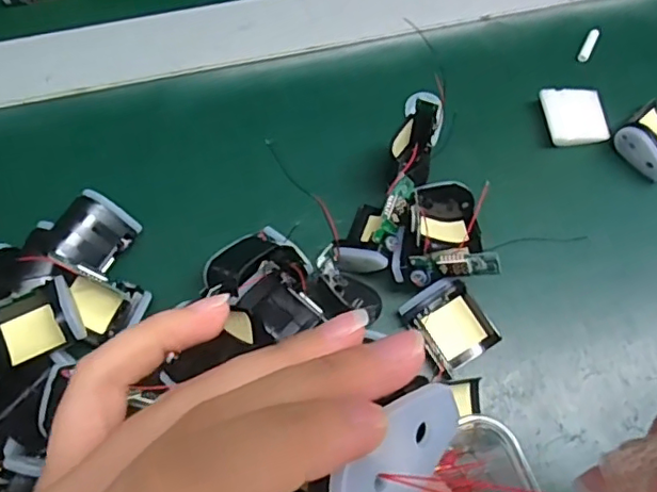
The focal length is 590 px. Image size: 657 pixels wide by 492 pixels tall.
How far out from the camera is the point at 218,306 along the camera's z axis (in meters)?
0.147

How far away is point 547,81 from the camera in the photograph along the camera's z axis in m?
0.363

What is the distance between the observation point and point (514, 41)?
37.5cm

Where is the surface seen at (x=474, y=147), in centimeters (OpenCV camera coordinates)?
(8.6, -5.8, 35.1)

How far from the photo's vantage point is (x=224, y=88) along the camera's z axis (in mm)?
363

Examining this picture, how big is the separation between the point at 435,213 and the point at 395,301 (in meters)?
0.055

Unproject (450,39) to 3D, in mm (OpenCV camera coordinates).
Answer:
(78, -131, 378)

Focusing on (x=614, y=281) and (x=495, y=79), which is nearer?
(x=614, y=281)

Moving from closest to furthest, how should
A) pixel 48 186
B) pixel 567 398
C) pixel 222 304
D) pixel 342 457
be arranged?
pixel 342 457, pixel 222 304, pixel 567 398, pixel 48 186

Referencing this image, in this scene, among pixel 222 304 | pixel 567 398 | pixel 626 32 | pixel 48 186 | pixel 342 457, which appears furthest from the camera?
pixel 626 32

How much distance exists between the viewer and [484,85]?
14.25 inches

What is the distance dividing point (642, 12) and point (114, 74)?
338mm

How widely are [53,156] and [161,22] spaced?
113mm

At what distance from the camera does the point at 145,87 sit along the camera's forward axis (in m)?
0.366

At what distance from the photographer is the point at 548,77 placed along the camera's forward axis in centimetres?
36.4

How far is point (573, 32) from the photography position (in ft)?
1.239

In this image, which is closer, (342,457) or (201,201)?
(342,457)

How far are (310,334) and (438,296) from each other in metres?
0.175

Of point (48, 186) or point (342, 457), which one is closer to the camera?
point (342, 457)

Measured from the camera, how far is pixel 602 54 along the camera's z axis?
14.64 inches

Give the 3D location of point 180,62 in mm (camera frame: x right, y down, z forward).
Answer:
(-93, -116, 375)

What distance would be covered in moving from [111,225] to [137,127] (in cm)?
7.1
